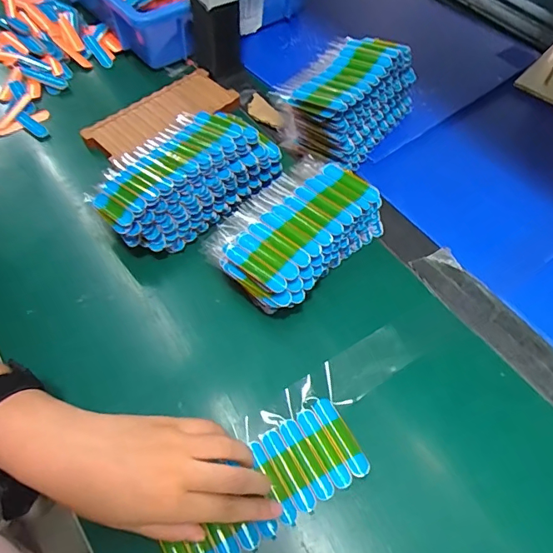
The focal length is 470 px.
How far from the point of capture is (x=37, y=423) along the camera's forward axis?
0.291m

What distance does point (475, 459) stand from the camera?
0.355m

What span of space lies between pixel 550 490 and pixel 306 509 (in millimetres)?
181

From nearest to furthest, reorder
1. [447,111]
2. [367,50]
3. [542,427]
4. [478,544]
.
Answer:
[478,544], [542,427], [367,50], [447,111]

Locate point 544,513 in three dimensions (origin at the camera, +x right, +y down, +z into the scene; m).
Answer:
(0.193, 0.171, 0.338)

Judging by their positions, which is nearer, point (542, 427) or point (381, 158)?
point (542, 427)

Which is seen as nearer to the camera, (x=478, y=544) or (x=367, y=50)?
(x=478, y=544)

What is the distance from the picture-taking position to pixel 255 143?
465mm

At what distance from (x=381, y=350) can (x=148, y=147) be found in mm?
295

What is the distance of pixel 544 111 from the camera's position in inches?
23.58

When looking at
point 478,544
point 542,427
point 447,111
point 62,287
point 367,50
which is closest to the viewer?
point 478,544

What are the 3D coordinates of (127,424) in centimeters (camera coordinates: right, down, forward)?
(-9.9, 9.8, 30.9)

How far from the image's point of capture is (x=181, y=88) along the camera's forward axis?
22.13 inches

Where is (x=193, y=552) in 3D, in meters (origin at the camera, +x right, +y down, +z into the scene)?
(-0.057, 0.190, 0.321)

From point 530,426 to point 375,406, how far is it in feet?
0.410

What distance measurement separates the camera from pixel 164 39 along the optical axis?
554mm

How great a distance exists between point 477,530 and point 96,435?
270 millimetres

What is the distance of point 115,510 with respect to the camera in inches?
11.45

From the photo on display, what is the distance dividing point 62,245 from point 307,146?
0.272 meters

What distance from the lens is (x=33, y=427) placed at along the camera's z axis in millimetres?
289

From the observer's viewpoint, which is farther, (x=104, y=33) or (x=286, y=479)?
(x=104, y=33)

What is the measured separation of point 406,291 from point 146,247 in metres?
0.239

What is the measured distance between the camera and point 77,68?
1.969 ft
